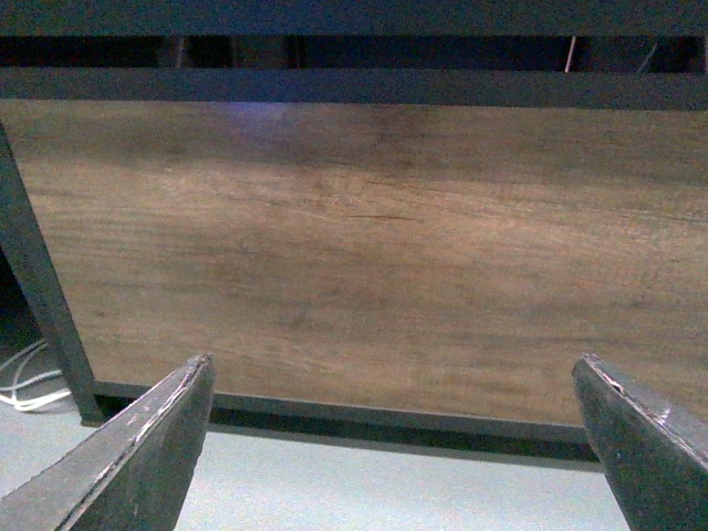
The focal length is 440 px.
### Tell me how far into the scene the spot at (368, 236) sits, measured from the camera. I need it in metres.
0.466 metres

### Tell me how far into the scene the spot at (362, 339) sits, measured from the camera. I need it in metres.
0.544 metres

### Tell me how far into the scene the spot at (56, 475) sits, measured from the camera. I need it in metres.
0.064 metres

